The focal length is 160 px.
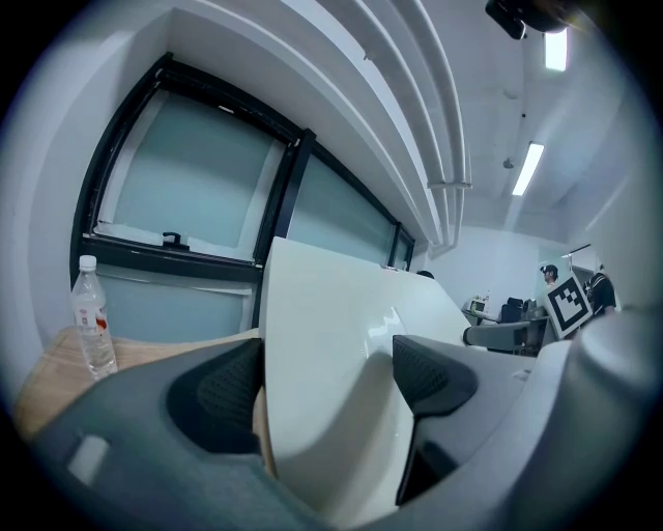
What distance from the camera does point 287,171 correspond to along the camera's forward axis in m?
0.79

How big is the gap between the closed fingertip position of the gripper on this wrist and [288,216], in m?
0.81

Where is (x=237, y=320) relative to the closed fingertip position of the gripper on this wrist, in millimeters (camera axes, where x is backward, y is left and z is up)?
(-688, 550, -278)

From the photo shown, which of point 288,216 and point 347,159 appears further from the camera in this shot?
point 347,159

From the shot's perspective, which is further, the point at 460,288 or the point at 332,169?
the point at 460,288

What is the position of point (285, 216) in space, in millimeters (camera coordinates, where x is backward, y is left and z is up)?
(-802, 247, 256)

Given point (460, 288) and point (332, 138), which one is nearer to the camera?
point (332, 138)

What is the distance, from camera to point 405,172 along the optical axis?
127.9 cm

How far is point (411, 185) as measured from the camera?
144.2cm

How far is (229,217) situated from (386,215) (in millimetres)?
1715

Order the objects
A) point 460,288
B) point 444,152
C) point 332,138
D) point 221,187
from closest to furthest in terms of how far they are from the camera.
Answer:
point 221,187 < point 332,138 < point 444,152 < point 460,288

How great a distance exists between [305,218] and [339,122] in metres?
0.62

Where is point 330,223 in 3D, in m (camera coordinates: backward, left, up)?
(-1.222, 0.004, 0.322)

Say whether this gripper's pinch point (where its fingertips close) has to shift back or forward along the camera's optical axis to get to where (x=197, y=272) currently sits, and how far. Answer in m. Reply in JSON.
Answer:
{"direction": "forward", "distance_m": 0.468}

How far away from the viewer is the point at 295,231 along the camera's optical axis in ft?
3.27

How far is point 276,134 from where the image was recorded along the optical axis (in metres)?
0.69

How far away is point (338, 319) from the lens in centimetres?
9.7

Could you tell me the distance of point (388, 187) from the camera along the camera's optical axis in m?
1.27

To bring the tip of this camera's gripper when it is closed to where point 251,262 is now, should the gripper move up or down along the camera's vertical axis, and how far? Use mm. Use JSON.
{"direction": "up", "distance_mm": 58}

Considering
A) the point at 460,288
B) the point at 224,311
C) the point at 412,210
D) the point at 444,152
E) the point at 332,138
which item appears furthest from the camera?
the point at 460,288

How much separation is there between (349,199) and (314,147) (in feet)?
1.82

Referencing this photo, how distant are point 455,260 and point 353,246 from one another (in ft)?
9.86

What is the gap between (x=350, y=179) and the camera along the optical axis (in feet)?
4.02

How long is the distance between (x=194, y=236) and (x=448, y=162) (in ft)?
6.34

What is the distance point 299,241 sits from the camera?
1.03m

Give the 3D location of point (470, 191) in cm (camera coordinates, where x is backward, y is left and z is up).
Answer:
(-283.8, -337.2, 175.7)

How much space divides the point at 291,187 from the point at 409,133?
92.1cm
